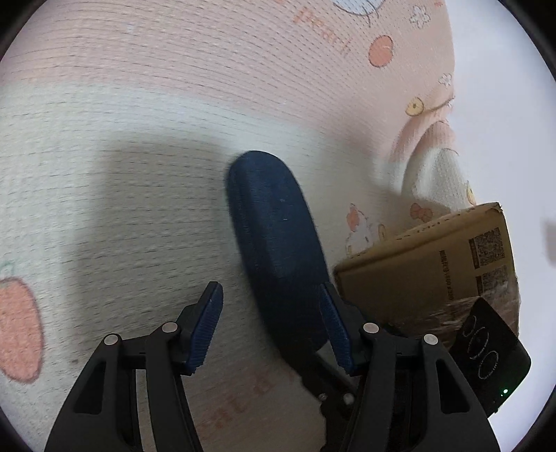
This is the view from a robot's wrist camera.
From where this photo was taken, how far away is the point at [204, 126]?

About 14.9 cm.

Not the pixel distance, the real one: how far is the blanket at [139, 139] from the point at [96, 186]?

About 4.4 cm.

Find the dark blue oblong case. Give the pixel, then the depth in cm.

[278, 243], 14.8 cm

please estimate depth for the cardboard box at [438, 271]

About 14.4 cm.

Work out how far the point at [289, 270] is from the camera's viewpoint.

About 14.8 cm.

